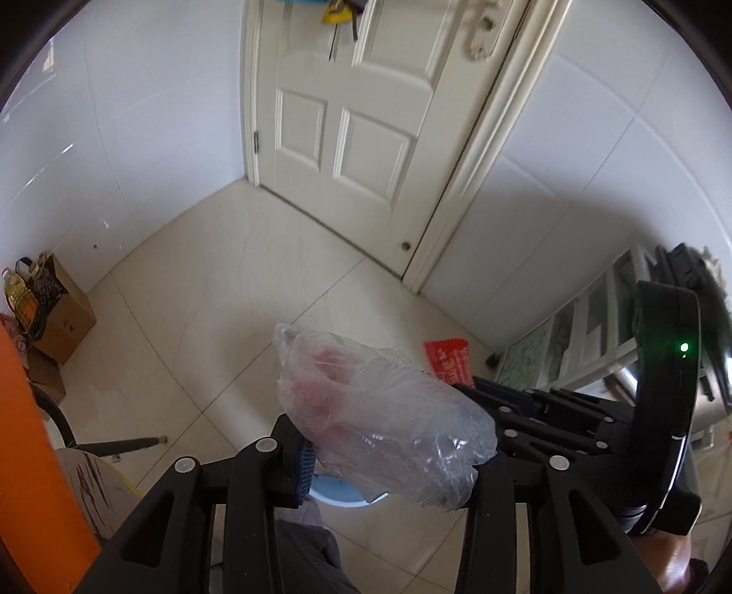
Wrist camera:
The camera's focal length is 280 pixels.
When the surface at column 531, row 469 and the surface at column 192, row 143 are compared by distance to the camera, the closer is the surface at column 531, row 469.
The surface at column 181, row 377 is at a depth of 69 cm.
From the lens, the surface at column 384, row 453 is about 7 cm away.
A straight line from the surface at column 384, row 453 to the surface at column 181, row 377 would be 83 cm long.
The distance between the camera and the surface at column 418, row 329 comes out to 92 cm.
